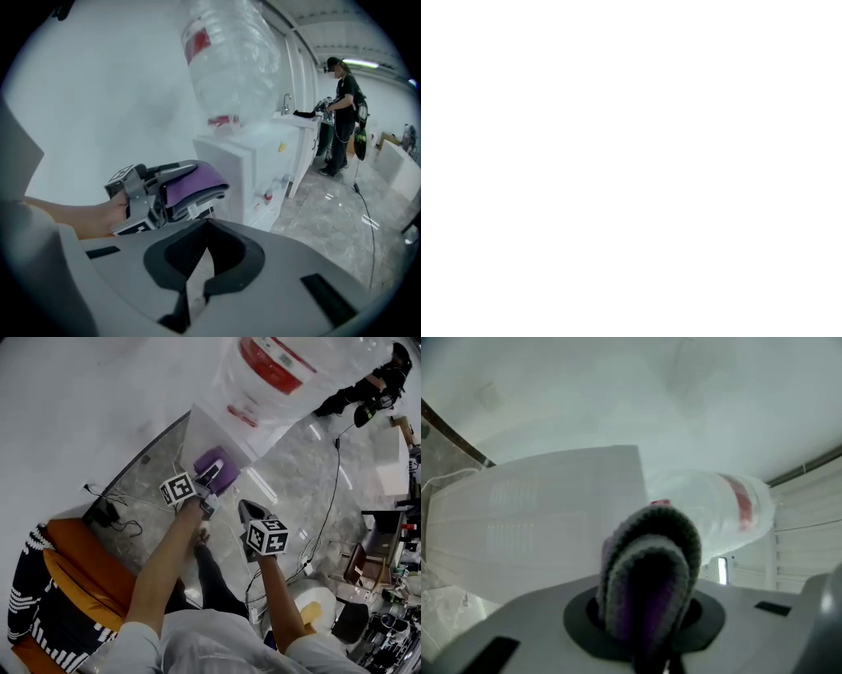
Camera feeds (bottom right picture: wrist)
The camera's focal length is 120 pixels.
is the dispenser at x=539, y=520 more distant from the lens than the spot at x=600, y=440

no

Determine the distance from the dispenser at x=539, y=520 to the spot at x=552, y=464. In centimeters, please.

Around 9.5 cm, point to point.

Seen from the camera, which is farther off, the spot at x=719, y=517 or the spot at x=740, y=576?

The spot at x=740, y=576.

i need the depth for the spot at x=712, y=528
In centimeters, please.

Somewhere near 21.4 cm.

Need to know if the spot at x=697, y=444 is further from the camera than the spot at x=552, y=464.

yes

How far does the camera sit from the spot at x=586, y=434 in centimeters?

The depth is 44.9 cm.

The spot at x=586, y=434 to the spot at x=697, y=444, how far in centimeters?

It's about 52.4 cm.

